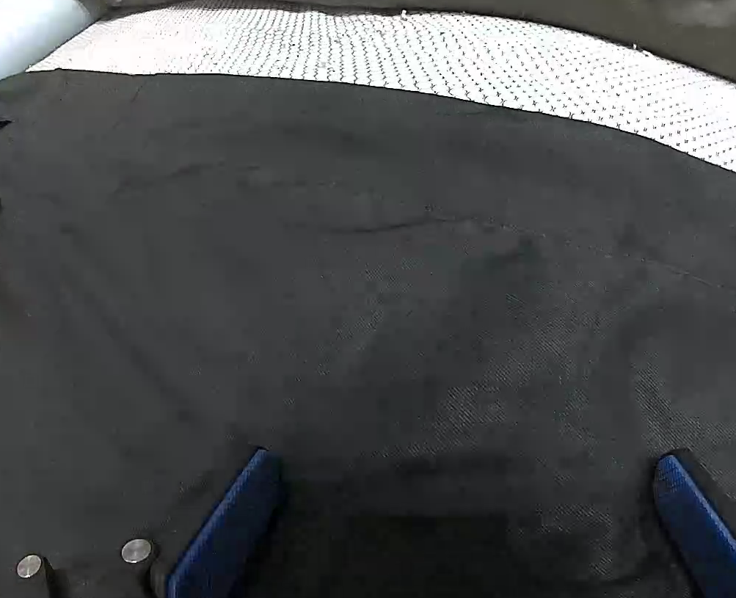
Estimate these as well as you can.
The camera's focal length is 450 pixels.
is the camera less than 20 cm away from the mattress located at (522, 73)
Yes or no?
no

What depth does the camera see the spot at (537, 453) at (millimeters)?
It's about 106 mm away.

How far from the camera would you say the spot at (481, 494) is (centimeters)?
The depth is 10.3 cm.

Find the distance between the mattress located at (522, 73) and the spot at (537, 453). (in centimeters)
About 29.3 cm, straight-line.

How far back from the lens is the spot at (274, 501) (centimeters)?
Roughly 10.6 cm.

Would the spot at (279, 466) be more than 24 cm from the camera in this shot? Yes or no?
no

